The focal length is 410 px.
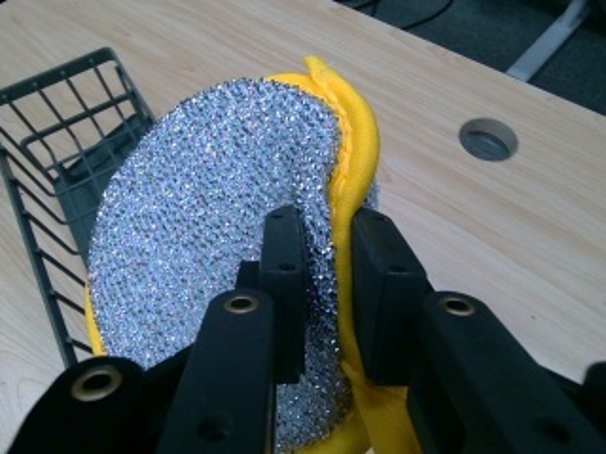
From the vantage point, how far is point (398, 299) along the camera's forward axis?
0.07 meters

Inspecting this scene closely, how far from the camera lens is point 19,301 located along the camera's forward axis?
294 millimetres

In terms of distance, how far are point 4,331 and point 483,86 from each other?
17.69 inches

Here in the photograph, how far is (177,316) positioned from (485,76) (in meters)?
0.40

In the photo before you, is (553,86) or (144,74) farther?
(553,86)

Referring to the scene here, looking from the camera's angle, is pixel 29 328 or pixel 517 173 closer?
pixel 29 328

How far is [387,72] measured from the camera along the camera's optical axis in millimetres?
405

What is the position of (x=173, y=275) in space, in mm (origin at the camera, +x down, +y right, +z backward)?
(13, -34, -108)

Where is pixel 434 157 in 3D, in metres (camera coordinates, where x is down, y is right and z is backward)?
(-0.059, 0.111, -0.352)

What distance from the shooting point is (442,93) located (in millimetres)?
389

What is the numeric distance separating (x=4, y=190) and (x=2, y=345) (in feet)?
0.46

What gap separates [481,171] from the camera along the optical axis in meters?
0.34

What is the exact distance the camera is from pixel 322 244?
0.308 ft

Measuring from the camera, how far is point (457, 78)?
0.40 m

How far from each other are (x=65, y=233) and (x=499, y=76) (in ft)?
1.36

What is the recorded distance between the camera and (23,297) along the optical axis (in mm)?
296

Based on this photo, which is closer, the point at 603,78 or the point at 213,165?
the point at 213,165

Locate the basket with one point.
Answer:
(61,142)
